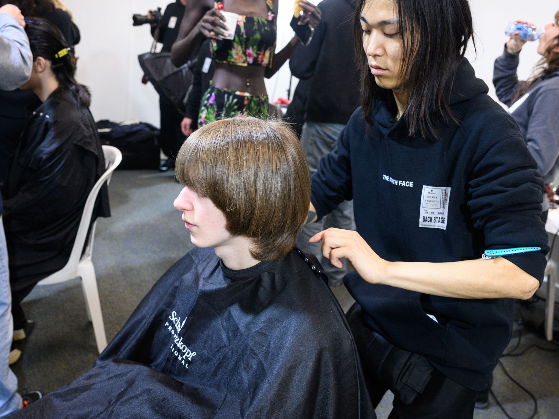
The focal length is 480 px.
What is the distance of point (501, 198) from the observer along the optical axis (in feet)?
2.56

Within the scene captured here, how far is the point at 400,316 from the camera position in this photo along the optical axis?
1.00 m

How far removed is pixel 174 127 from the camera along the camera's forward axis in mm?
4438

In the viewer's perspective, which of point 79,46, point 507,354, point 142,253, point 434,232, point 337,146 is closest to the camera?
point 434,232

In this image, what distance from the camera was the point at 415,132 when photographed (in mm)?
911

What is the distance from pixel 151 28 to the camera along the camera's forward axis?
4.23 metres

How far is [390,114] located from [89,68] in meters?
4.23

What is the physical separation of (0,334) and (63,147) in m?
0.67

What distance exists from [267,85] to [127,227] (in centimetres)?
268

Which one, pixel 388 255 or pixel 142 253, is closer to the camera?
pixel 388 255

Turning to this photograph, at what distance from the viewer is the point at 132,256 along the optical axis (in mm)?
2896

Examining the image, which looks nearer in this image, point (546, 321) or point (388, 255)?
point (388, 255)

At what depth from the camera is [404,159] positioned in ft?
3.15

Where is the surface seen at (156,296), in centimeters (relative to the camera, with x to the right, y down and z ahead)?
(-30, 22, 120)

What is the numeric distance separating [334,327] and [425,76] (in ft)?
1.72

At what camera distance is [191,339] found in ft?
3.56

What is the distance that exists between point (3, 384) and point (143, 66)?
3067 mm

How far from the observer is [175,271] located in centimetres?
121

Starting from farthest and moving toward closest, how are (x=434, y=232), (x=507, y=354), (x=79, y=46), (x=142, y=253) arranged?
1. (x=79, y=46)
2. (x=142, y=253)
3. (x=507, y=354)
4. (x=434, y=232)

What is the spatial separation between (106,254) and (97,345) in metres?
0.92

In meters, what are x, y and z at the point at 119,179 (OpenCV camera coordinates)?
(-1.40, -0.27, 4.26)

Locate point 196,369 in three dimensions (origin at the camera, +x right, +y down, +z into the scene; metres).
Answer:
(-0.18, 0.35, 1.05)

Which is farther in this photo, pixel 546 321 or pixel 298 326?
pixel 546 321
